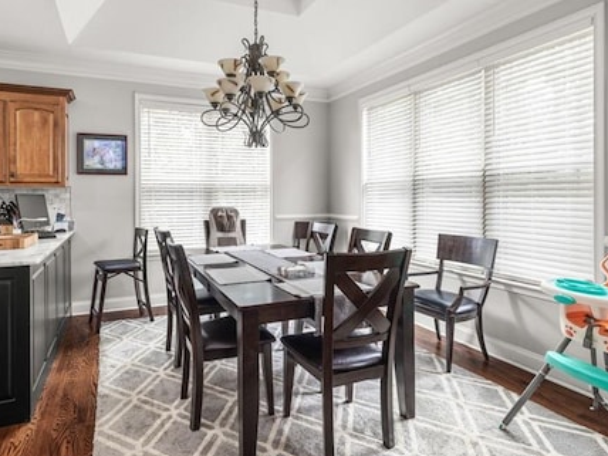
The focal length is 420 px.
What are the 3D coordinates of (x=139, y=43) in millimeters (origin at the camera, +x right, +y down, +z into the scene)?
(-1587, -1783, 3932)

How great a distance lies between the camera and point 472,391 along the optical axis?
2857 millimetres

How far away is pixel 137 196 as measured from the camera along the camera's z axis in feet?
15.2

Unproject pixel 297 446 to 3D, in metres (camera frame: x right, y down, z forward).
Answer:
(-0.04, 1.11, 2.19)

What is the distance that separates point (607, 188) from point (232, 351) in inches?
96.9

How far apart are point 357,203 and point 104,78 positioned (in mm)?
3189

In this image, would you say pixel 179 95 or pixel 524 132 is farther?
pixel 179 95

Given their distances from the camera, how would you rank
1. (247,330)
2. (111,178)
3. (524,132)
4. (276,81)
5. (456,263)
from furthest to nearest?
(111,178) > (456,263) > (524,132) > (276,81) > (247,330)

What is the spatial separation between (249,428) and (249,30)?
11.5 feet

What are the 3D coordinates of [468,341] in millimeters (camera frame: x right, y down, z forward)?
(1386, 961, 3728)

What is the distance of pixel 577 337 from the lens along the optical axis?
78.8 inches

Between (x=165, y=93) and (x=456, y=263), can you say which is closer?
(x=456, y=263)

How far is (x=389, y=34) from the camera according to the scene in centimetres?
373

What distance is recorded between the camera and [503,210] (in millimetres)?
3404

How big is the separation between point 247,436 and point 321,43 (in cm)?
370

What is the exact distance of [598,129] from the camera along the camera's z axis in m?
2.72

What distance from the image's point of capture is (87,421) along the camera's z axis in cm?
239

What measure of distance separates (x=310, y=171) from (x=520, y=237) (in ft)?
9.64

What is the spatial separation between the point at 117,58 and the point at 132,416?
348 cm

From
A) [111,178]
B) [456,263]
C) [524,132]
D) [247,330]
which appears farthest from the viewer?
[111,178]

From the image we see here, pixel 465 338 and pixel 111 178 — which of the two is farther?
pixel 111 178

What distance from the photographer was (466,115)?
366cm

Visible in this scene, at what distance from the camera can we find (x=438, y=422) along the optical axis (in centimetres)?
246
